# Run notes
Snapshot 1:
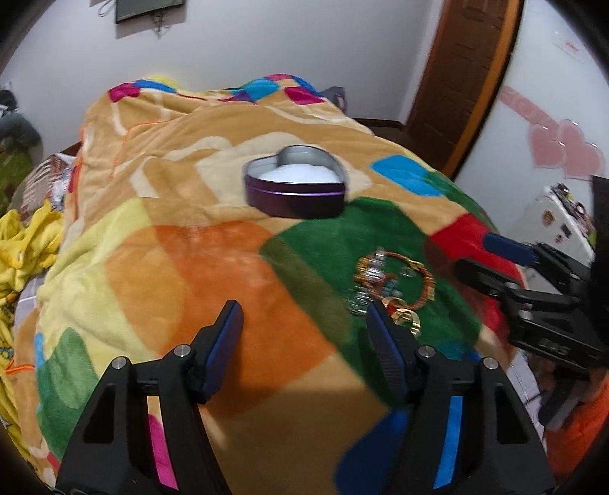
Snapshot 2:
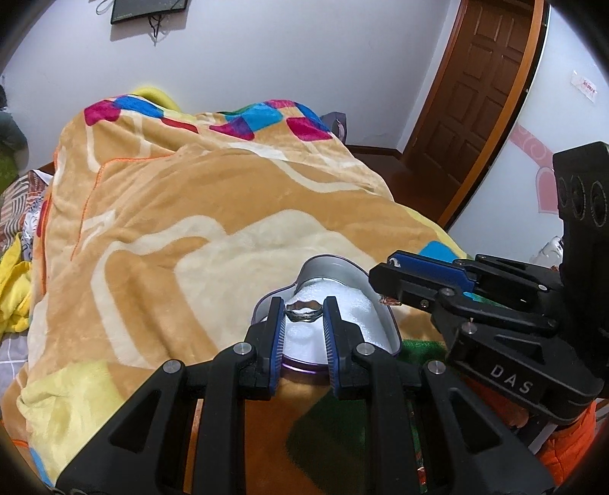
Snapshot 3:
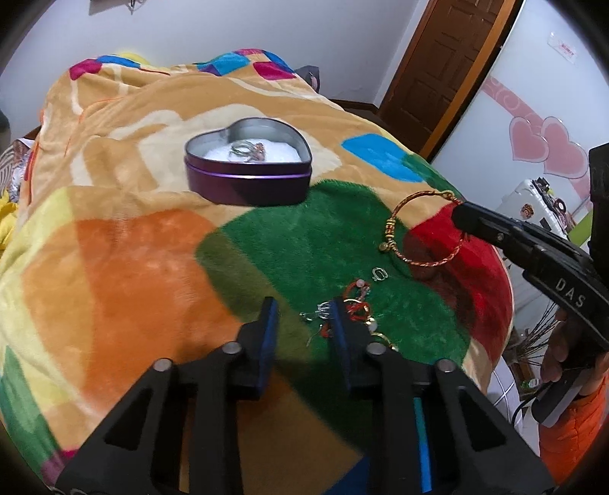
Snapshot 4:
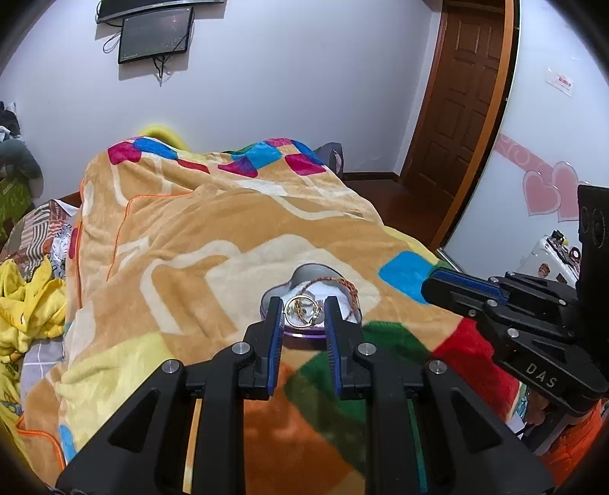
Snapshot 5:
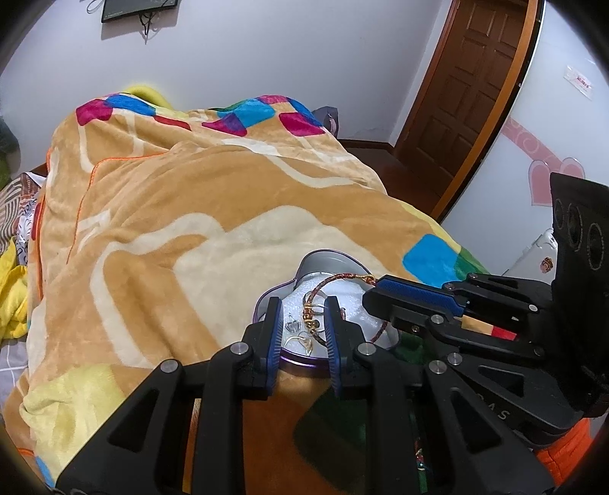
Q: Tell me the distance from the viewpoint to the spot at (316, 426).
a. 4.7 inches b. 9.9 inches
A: a
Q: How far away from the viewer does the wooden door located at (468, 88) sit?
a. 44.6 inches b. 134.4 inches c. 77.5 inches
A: a
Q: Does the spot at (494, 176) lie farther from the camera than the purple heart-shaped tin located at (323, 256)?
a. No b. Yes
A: b
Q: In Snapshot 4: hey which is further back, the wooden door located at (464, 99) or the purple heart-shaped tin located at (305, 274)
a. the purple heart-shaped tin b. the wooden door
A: b
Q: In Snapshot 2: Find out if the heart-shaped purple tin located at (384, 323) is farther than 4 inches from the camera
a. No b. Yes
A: b
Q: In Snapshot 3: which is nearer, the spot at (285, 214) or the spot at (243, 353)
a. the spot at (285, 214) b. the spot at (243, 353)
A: b
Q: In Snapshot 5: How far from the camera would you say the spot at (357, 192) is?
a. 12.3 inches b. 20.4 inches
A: a
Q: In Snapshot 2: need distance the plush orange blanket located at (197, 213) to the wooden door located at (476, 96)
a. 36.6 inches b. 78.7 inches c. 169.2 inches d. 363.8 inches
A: b
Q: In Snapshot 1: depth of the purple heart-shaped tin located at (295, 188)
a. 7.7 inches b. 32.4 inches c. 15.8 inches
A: a
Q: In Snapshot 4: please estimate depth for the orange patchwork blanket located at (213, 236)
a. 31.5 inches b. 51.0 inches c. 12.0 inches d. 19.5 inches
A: c
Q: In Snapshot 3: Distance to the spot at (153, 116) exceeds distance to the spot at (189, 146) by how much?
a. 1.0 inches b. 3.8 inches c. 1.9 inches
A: c
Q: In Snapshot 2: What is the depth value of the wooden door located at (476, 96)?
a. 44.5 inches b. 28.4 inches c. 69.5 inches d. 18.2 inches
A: a
